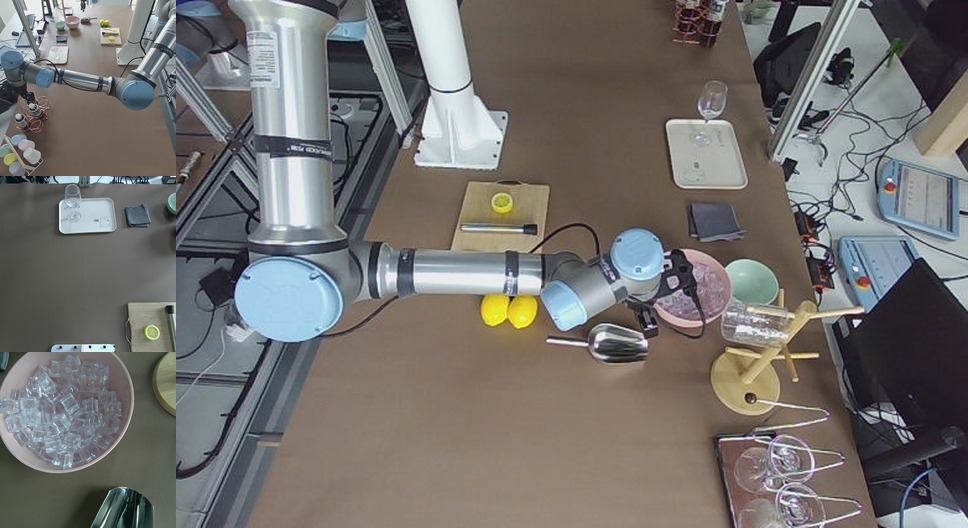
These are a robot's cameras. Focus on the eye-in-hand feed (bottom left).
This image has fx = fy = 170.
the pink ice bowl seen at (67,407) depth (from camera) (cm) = 28
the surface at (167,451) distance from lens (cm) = 30
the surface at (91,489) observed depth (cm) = 30
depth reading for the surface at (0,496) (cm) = 33
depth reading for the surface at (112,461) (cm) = 31
